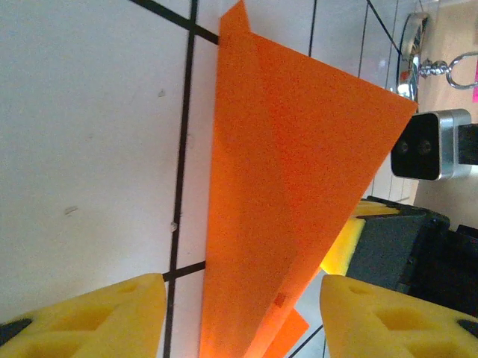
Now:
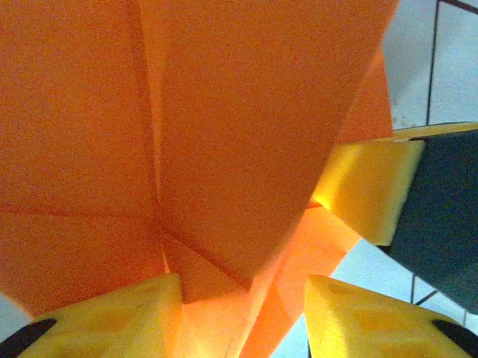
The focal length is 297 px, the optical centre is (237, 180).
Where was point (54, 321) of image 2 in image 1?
on the gripper
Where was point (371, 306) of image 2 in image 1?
on the gripper
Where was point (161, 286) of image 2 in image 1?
on the gripper
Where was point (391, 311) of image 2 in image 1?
on the gripper
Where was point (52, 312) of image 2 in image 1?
on the gripper
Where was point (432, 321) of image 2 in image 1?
on the gripper
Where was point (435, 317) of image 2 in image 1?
on the gripper
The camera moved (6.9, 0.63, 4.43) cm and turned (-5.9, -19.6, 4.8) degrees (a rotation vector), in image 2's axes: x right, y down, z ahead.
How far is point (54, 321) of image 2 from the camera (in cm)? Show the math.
Same point in image 1: it moves with the camera, so can't triangulate
Depth ~ 6.3 cm
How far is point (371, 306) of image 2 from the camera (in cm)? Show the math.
Same point in image 1: it moves with the camera, so can't triangulate
Depth ~ 7.0 cm
